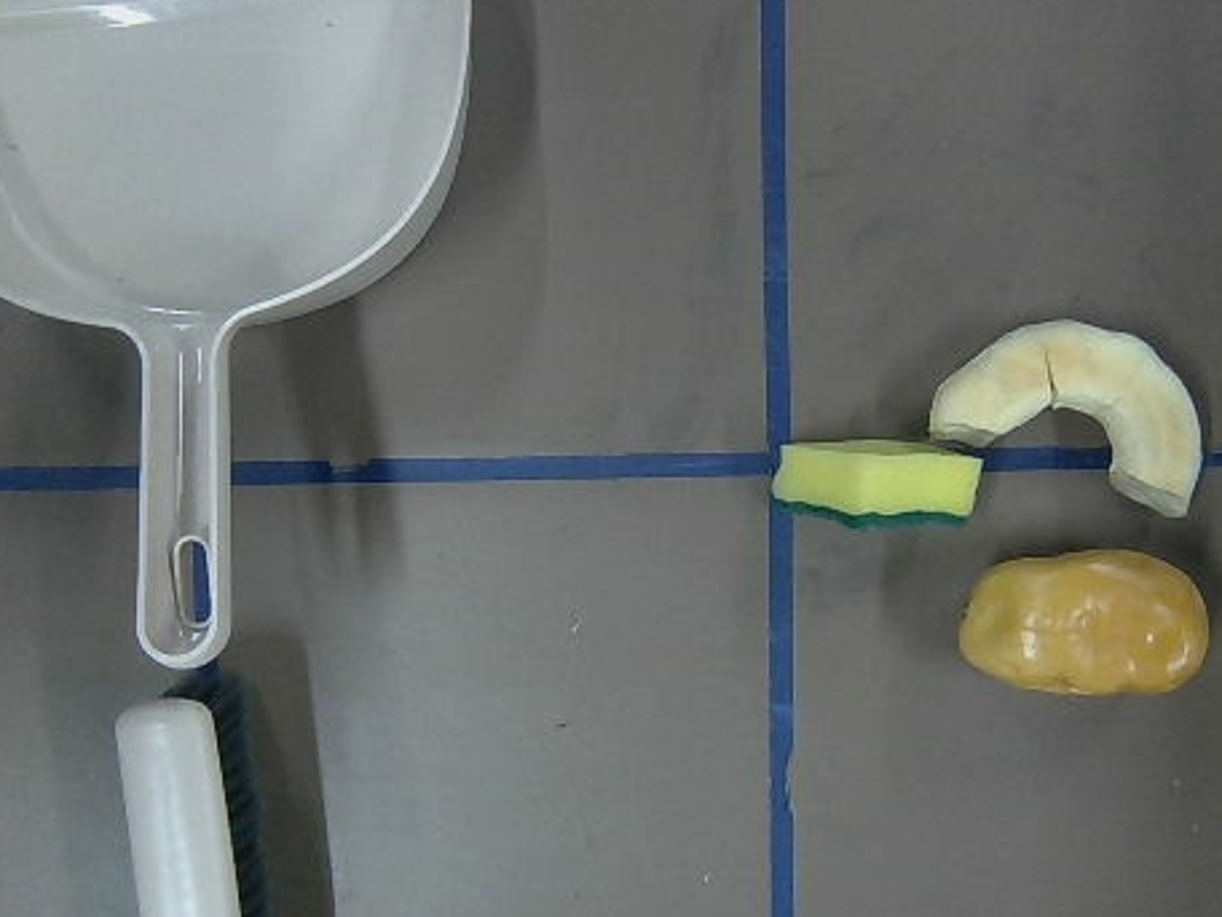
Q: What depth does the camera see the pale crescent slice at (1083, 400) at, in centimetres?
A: 49.7 centimetres
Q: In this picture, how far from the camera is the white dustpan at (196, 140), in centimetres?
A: 52.3 centimetres
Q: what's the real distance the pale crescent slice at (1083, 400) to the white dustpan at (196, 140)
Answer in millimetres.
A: 382 millimetres
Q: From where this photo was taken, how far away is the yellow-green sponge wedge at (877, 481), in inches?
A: 18.7 inches
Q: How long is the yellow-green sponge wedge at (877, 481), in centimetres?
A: 8.2 centimetres
